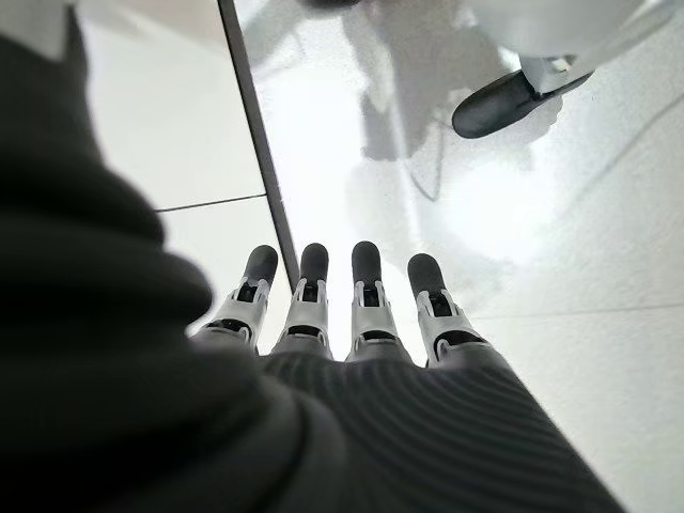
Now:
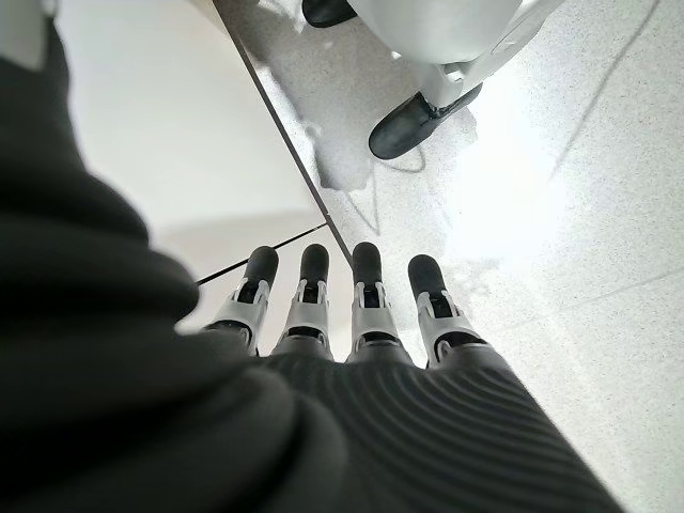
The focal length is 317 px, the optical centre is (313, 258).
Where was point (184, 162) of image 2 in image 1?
[116, 130]
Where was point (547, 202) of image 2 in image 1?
[456, 229]
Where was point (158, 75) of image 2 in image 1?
[115, 47]
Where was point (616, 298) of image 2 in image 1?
[489, 324]
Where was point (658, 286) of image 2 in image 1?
[526, 324]
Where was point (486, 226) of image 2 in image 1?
[404, 236]
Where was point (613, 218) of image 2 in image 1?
[505, 258]
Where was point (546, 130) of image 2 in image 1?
[471, 167]
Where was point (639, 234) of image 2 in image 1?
[522, 277]
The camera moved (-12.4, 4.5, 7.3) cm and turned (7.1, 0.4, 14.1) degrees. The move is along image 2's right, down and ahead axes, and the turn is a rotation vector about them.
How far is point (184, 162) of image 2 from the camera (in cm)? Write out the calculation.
Match in image 1: (116, 130)
Lens distortion: small
Corrected for the turn = (116, 130) rotated by (-7.1, -0.4, -14.1) degrees = (99, 223)
Parallax in x = 99 - 184 = -85 px
Pixels from centre = 99 - 313 = -214 px
Depth = (focal length * move right - pixels from centre * move ahead) / parallax = (317 * (-12.4) - (-214) * 7.3) / (-85) = (-3930.8 - (-1562.2)) / (-85) = -2368.6 / (-85) = 27.9 cm
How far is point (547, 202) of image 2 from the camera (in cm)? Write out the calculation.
Match in image 1: (456, 229)
Lens distortion: small
Corrected for the turn = (456, 229) rotated by (-7.1, -0.4, -14.1) degrees = (445, 235)
Parallax in x = 445 - 547 = -102 px
Pixels from centre = 445 - 313 = 132 px
Depth = (focal length * move right - pixels from centre * move ahead) / parallax = (317 * (-12.4) - 132 * 7.3) / (-102) = (-3930.8 - 963.6) / (-102) = -4894.4 / (-102) = 48.0 cm
